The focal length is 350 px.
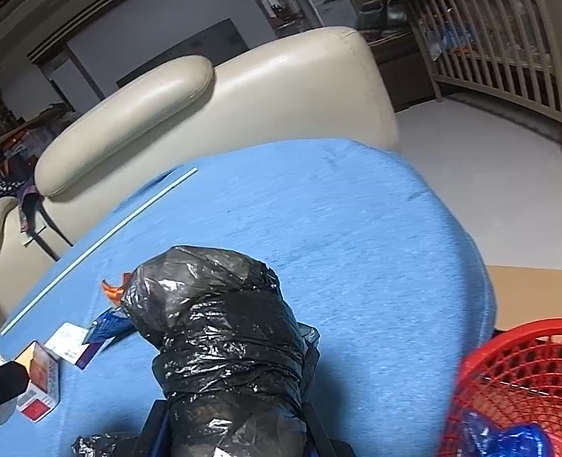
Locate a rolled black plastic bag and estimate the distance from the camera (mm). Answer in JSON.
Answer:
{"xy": [235, 399], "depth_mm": 87}

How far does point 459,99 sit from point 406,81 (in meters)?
0.395

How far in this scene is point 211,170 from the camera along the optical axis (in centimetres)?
70.2

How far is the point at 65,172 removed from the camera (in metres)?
0.737

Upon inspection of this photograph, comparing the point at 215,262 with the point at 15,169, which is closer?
the point at 215,262

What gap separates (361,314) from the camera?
24.5 cm

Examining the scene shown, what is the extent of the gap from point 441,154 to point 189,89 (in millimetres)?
1405

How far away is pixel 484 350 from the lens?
224 mm

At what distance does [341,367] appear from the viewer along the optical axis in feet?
0.702

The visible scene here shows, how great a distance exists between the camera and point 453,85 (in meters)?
2.222

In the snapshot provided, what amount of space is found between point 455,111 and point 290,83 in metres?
1.814

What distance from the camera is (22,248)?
0.818 metres

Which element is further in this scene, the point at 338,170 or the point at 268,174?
the point at 268,174

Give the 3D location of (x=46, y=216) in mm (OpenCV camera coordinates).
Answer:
(-616, -65, 803)

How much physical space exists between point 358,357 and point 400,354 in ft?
0.092

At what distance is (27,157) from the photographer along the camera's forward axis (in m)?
2.736

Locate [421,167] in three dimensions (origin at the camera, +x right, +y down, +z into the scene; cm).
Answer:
(69.3, -32.8, 164.9)

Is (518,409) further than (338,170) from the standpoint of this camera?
No
